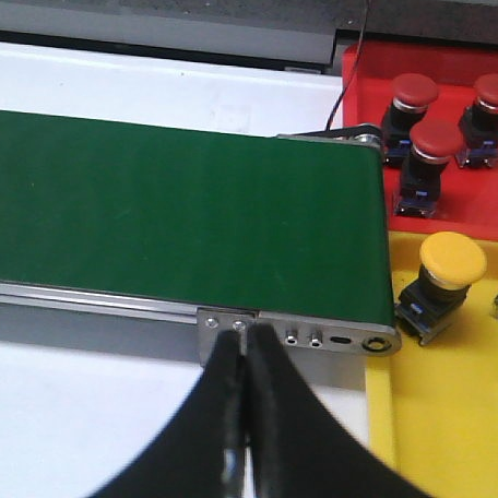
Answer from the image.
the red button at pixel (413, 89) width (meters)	0.035
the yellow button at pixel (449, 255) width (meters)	0.035
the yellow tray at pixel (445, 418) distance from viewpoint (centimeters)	33.0
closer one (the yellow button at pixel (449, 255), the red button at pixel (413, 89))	yellow button
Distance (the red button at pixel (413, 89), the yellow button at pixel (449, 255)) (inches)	6.5
